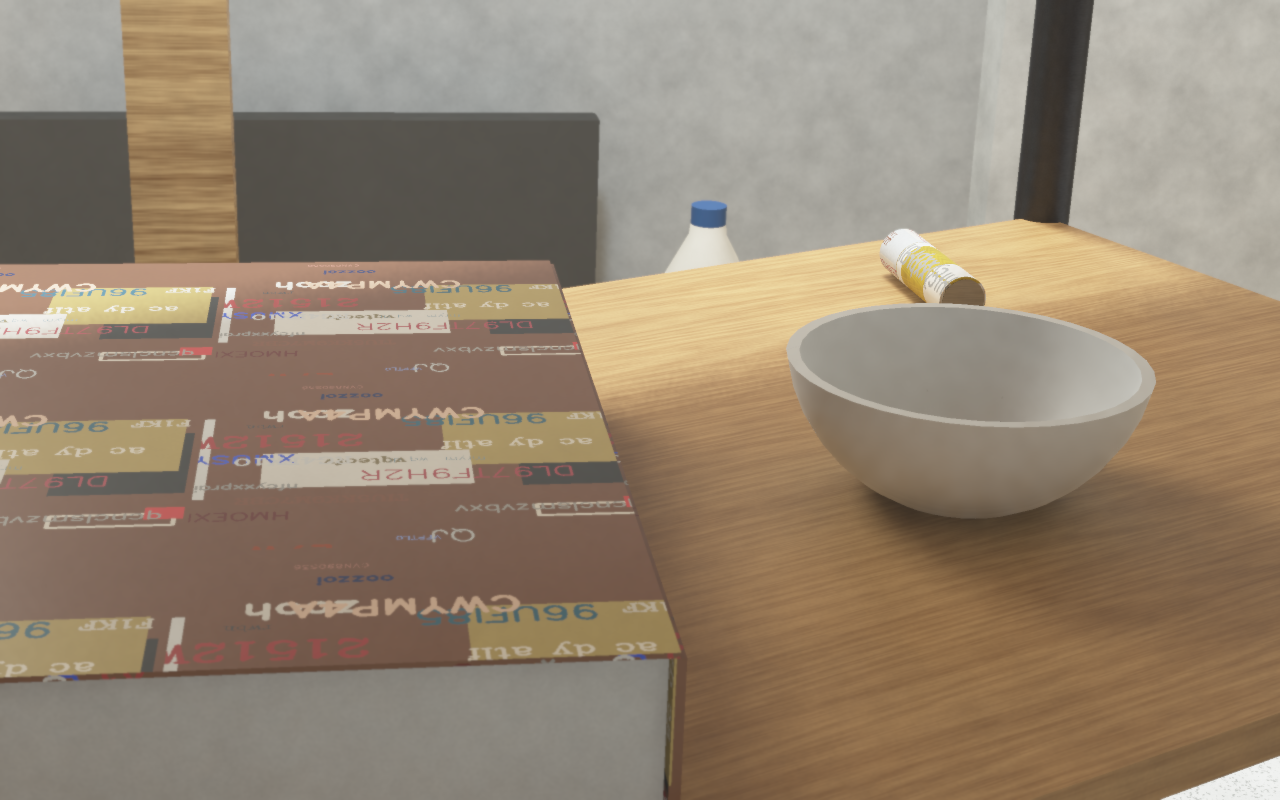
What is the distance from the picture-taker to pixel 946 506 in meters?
0.434

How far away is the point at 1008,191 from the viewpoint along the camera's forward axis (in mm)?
2301

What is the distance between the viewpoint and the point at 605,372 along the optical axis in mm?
526

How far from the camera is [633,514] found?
35.6 cm

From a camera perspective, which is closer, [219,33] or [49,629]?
[49,629]

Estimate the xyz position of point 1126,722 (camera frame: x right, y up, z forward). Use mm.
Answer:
(88, -58, 362)

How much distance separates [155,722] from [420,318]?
16.8cm

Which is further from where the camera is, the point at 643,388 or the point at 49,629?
the point at 643,388

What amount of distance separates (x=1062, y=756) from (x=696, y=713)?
65 millimetres

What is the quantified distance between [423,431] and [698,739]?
0.276ft

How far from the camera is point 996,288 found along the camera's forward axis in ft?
1.992

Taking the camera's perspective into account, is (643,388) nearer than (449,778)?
No

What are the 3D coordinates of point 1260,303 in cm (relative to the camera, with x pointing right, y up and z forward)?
(18.7, 2.9, 60.2)

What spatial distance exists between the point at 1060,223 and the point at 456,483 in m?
0.367

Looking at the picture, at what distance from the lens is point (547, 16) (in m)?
3.082

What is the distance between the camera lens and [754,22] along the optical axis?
10.228ft

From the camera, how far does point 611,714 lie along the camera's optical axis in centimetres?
31.3
